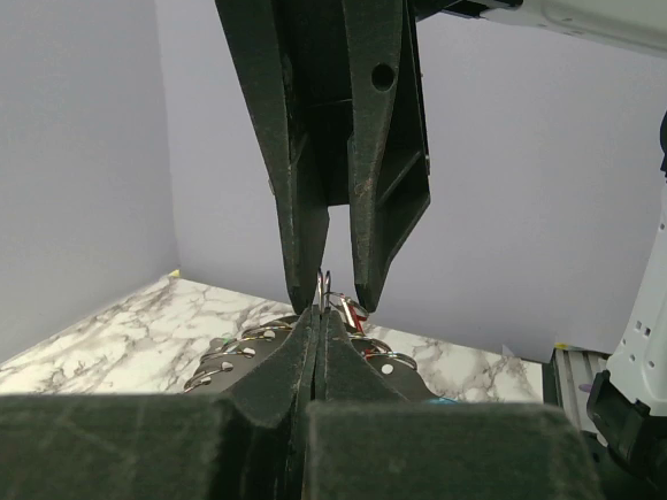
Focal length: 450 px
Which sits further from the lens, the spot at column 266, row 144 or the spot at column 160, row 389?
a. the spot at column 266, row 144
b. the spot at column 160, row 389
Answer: b
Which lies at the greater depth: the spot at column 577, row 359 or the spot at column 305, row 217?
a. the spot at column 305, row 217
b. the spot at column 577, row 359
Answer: b
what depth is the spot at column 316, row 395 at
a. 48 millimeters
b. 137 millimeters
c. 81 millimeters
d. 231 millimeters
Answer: c
